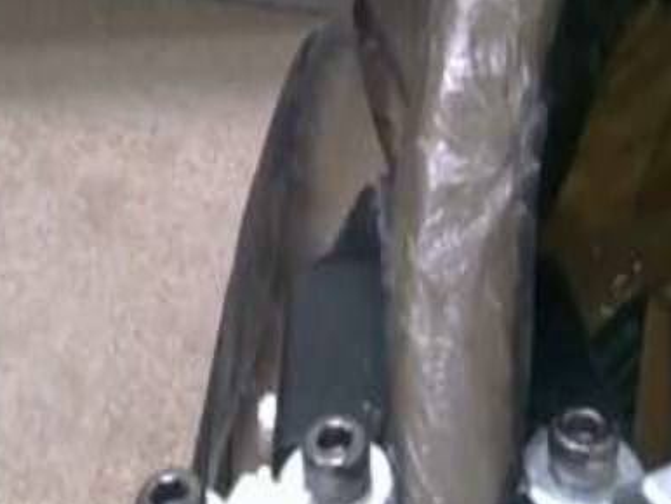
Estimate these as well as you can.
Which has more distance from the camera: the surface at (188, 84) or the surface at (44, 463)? the surface at (188, 84)
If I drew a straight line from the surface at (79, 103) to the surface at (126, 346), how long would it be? roughly 175 millimetres
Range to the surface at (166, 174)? roughly 579 millimetres
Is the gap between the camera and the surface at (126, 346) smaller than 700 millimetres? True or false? true
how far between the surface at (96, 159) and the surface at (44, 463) roughly 178 millimetres
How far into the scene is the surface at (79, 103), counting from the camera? roughly 615 millimetres
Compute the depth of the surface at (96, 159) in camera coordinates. roughly 584 millimetres
